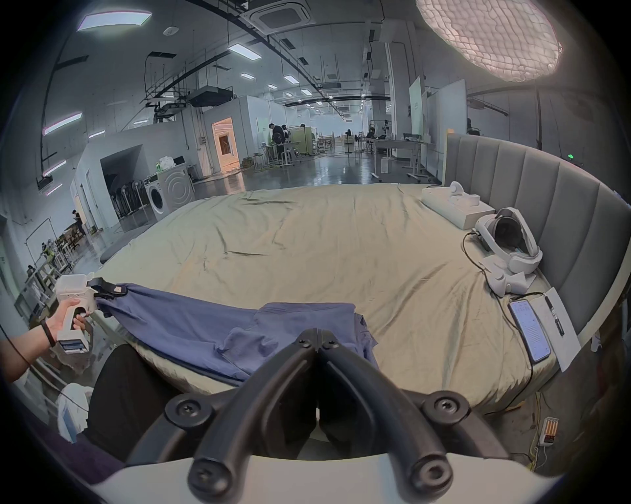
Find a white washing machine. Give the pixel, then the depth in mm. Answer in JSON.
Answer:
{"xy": [167, 193], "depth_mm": 2034}

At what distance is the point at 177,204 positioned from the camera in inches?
88.47

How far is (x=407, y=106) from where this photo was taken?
12.894ft

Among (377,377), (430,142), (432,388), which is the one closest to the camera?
(377,377)

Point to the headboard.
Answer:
[546, 191]

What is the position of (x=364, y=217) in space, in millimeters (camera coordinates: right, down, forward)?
(177, -129, 661)

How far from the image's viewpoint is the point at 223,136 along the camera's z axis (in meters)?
5.988

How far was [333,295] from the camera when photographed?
374 millimetres

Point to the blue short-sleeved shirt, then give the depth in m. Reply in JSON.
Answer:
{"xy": [191, 326], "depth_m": 0.303}

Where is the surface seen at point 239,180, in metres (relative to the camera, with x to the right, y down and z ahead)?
(-2.057, -1.950, 4.571)

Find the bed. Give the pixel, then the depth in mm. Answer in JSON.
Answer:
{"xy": [307, 245], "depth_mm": 536}

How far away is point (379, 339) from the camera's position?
27.7 cm

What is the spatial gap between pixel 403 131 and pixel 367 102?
207.2cm

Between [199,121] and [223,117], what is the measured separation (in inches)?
41.95

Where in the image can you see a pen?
[554, 316]

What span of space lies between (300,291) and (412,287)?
0.786ft

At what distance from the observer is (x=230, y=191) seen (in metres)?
3.673

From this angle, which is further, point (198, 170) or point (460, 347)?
point (198, 170)

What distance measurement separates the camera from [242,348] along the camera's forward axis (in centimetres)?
26.5

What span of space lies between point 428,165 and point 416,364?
432.8 centimetres

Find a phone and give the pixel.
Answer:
(529, 326)

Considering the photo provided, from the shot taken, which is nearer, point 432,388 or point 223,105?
point 432,388

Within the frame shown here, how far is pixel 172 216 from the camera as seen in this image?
1035 mm
